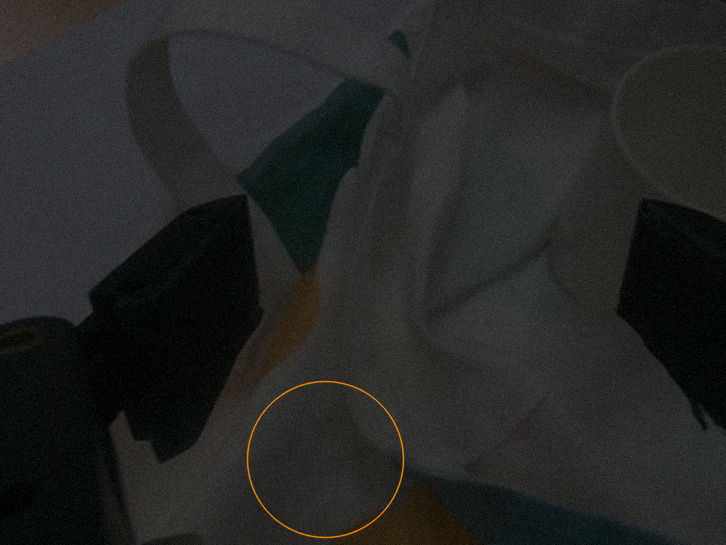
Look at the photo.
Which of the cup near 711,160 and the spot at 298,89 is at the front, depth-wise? The cup near 711,160.
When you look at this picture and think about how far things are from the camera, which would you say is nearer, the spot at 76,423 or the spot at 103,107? The spot at 76,423.
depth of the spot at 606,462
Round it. ~15 cm.
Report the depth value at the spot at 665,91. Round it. ~18 cm.
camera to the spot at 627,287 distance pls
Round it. ~10 cm.
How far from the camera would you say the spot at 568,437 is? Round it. ~15 cm.
